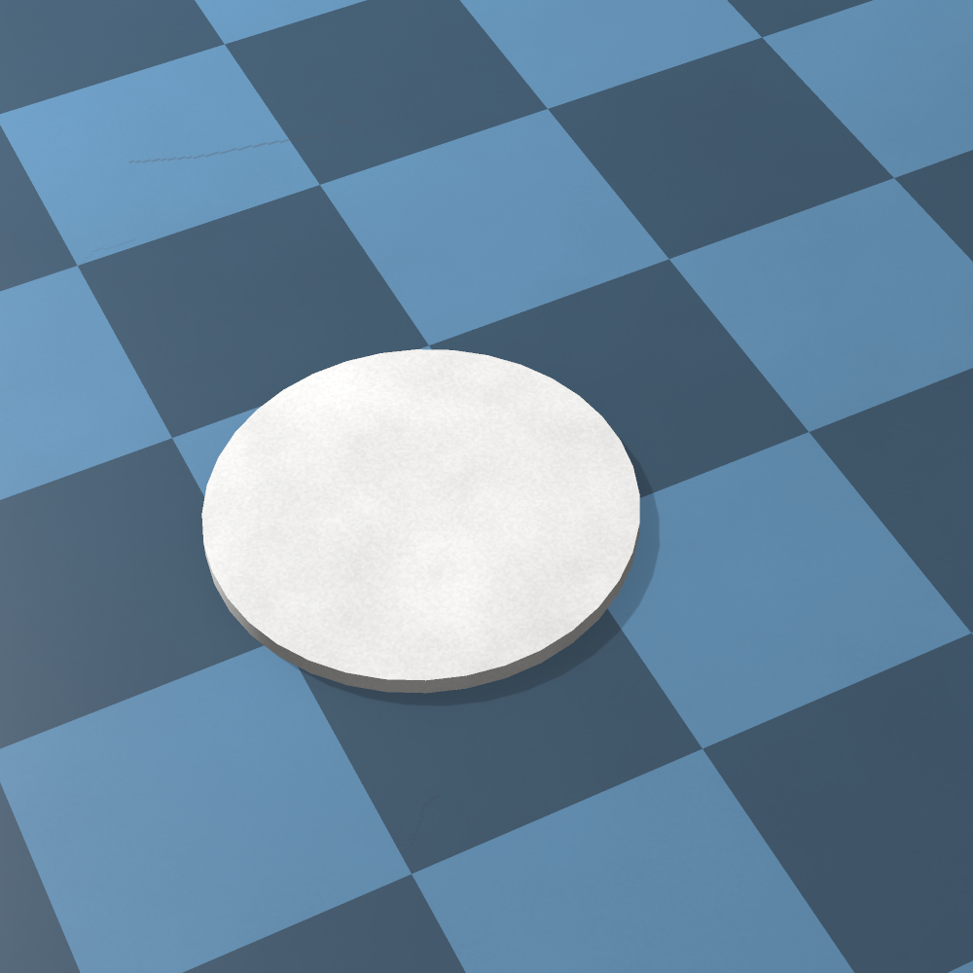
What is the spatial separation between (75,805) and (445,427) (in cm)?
11.1

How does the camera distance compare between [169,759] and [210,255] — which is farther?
[210,255]

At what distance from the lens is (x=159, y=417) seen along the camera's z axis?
480 mm

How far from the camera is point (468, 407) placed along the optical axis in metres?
0.474

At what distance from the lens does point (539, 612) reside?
438mm

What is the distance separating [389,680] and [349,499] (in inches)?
1.81

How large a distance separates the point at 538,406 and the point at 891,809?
116 mm

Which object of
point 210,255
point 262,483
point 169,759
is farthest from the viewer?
point 210,255

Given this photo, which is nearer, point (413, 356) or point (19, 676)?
point (19, 676)

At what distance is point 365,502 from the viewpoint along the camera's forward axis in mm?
457

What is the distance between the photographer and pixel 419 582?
44.3cm

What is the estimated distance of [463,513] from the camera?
455 mm

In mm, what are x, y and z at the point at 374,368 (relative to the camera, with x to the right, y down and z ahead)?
(-24, -25, 482)

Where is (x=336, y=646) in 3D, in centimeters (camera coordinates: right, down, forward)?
(-2.9, 3.0, 43.3)

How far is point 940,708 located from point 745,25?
0.209 meters

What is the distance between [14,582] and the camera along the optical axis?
0.451 meters

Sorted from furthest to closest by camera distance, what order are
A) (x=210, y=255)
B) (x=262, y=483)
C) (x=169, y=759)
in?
1. (x=210, y=255)
2. (x=262, y=483)
3. (x=169, y=759)

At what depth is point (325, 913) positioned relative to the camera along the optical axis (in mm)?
400

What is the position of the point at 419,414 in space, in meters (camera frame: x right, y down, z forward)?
(-0.014, -0.015, 0.473)

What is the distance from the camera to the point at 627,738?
0.423 m

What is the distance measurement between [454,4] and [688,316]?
12.4cm

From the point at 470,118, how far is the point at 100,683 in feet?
0.589

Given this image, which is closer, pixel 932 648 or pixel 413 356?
pixel 932 648
